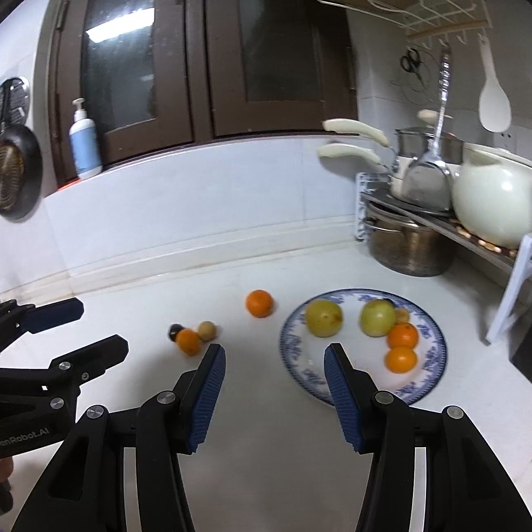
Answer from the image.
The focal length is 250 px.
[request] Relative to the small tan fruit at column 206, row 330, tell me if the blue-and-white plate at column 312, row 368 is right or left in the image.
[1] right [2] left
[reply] [1]
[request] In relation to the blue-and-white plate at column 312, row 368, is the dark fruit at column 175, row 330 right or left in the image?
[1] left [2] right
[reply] [1]
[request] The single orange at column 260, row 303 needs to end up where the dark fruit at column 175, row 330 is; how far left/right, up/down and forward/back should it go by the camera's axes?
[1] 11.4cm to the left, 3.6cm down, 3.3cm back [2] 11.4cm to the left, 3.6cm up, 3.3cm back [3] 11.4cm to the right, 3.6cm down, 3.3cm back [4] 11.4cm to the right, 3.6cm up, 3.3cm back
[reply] [1]
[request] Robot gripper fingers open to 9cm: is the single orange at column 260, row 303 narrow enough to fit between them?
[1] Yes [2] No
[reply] [1]
